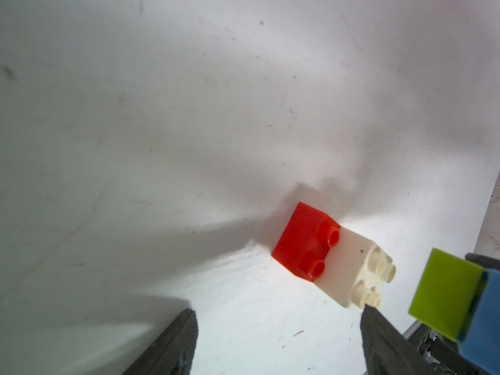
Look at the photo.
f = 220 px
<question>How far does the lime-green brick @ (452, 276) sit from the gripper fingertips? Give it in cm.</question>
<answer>Roughly 7.6 centimetres.</answer>
